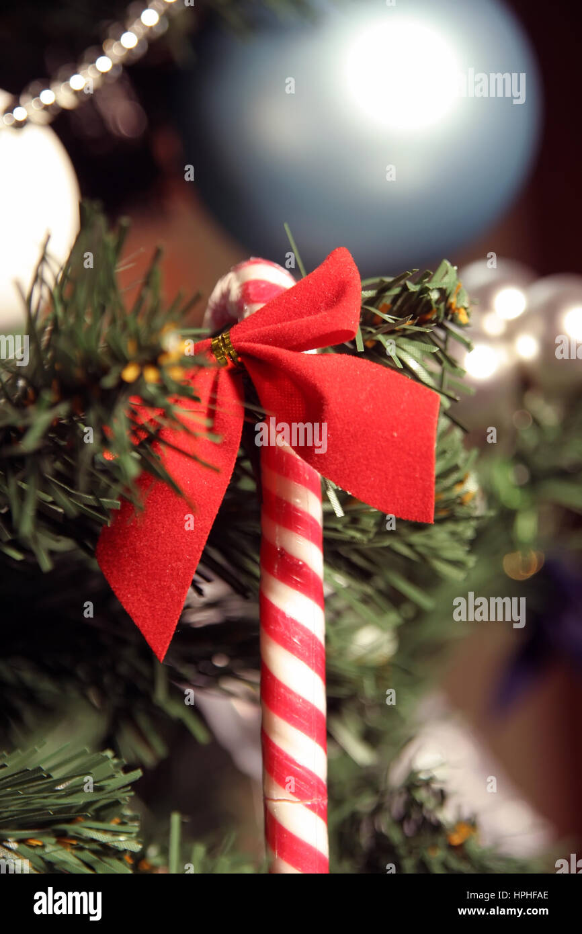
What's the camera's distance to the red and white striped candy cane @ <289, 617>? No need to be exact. about 203 millimeters
